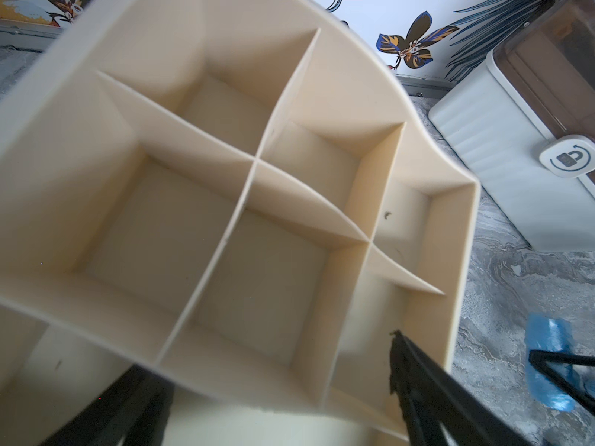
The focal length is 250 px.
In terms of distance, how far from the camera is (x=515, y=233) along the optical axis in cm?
47.4

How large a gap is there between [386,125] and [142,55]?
11.5 centimetres

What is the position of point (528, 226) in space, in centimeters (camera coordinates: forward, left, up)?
(45.1, -39.8, -0.4)

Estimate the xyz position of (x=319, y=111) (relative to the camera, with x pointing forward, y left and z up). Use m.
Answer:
(0.136, -0.012, 0.058)

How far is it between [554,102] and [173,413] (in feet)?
1.637

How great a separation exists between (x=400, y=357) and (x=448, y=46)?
53.6cm

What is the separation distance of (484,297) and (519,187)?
0.176 metres

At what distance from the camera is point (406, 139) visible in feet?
0.453

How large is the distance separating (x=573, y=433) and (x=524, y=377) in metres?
0.106

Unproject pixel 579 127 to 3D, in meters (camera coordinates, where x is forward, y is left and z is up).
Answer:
(0.326, -0.354, 0.113)

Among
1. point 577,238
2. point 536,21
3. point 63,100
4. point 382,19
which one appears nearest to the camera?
point 63,100

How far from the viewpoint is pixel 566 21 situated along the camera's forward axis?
0.291 metres

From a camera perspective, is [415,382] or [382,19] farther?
[382,19]

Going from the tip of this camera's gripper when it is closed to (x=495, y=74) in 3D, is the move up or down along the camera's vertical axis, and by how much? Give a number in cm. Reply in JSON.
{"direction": "up", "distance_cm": 23.6}

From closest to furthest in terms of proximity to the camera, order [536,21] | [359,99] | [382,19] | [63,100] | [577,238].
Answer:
[63,100] → [359,99] → [536,21] → [382,19] → [577,238]

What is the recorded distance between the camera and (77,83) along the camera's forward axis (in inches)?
2.93

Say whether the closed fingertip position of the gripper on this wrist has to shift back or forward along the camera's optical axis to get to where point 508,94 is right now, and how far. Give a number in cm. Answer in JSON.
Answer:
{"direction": "forward", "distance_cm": 25.2}

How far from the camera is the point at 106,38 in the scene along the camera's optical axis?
0.077 meters

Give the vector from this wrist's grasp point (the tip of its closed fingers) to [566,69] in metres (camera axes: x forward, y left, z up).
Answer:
(0.210, -0.328, 0.219)

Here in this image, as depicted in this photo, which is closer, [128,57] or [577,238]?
[128,57]

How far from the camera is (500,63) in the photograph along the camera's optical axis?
1.110 feet

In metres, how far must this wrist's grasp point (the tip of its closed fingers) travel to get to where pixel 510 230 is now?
0.541

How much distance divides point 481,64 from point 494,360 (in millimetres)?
417

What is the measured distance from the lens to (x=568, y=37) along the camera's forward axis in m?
0.294

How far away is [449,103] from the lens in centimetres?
41.8

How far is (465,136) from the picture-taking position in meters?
0.432

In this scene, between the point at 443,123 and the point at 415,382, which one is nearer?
the point at 415,382
